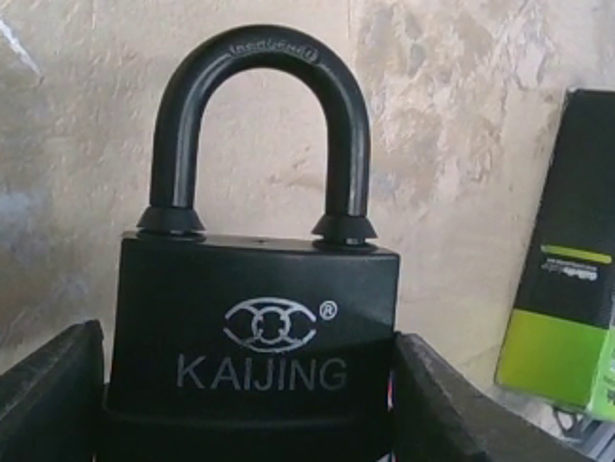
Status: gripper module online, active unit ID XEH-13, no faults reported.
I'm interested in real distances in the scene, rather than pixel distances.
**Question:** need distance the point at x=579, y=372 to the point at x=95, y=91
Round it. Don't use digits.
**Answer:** Thirty-two centimetres

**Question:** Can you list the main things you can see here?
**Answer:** A padlock, a black and green box, and gripper fingers

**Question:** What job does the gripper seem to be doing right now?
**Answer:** Grasping or reaching for a padlock

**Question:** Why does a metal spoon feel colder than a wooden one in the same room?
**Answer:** Metal conducts heat away from your hand faster than wood does.

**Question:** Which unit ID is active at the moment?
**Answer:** XEH-13

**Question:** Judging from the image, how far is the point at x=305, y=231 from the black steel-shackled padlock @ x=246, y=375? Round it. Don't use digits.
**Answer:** Thirteen centimetres

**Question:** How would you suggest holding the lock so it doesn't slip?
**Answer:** Grip its body firmly from both sides

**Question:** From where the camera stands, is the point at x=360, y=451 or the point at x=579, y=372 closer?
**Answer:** The point at x=360, y=451

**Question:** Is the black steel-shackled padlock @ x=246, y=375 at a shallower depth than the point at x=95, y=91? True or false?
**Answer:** True

